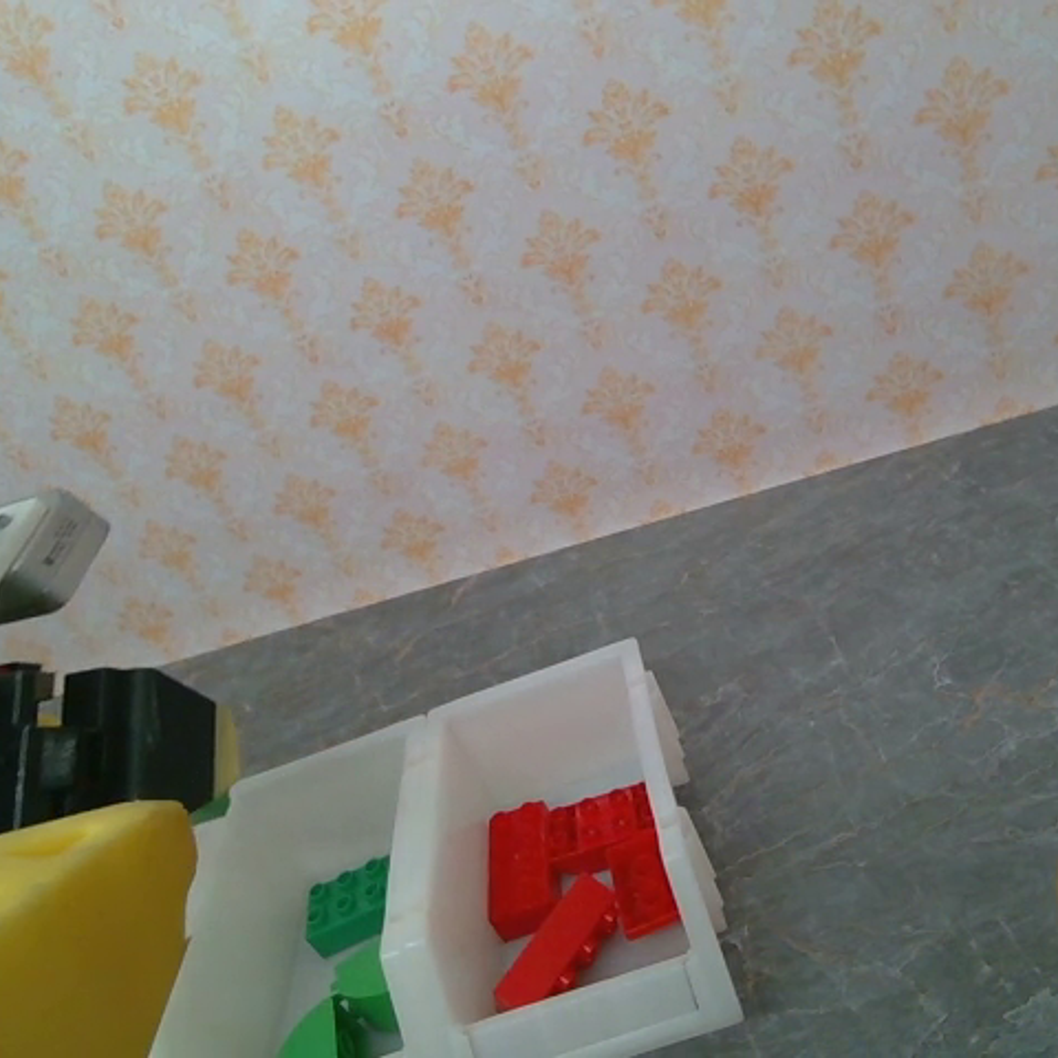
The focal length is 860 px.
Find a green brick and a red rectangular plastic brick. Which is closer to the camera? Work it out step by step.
Green brick: pixel (347, 904), depth ~ 44.6 cm
Red rectangular plastic brick: pixel (567, 942), depth ~ 37.1 cm
Comparison: 37.1 < 44.6
Answer: red rectangular plastic brick
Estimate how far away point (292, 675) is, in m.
0.704
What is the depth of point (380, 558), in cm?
76.2
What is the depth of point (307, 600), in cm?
78.1
